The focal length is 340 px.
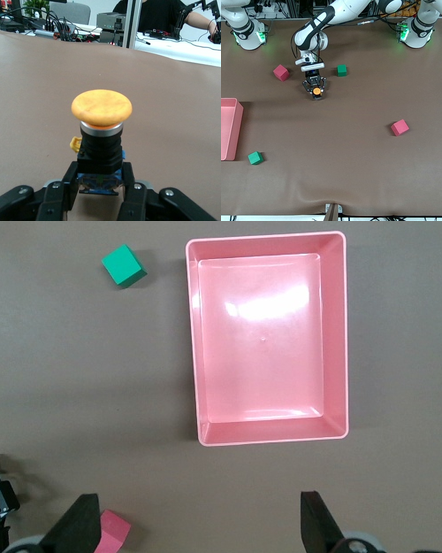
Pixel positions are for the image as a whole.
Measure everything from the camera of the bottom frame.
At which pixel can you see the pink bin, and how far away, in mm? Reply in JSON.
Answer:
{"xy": [267, 433], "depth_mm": 589}

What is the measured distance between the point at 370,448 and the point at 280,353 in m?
0.252

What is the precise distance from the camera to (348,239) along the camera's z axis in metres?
0.592

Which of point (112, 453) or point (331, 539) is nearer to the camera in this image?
point (331, 539)

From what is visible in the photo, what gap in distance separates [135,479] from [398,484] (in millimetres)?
514

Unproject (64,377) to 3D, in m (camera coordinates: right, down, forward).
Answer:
(-0.294, -0.019, 0.640)

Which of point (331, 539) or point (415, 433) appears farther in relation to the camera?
point (415, 433)

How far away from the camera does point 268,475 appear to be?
667mm

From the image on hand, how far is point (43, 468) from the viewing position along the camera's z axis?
0.671 metres

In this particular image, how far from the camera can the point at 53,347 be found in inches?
24.84

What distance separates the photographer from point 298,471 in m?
0.665

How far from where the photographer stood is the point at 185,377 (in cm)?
63.7

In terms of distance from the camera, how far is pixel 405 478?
665 millimetres

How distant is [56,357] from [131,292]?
0.614 feet

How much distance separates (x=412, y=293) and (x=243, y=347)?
1.052 ft

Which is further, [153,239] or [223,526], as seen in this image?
[223,526]

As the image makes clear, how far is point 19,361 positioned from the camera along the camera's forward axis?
2.087 ft

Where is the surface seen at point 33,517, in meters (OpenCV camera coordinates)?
(-0.374, 0.260, 0.688)
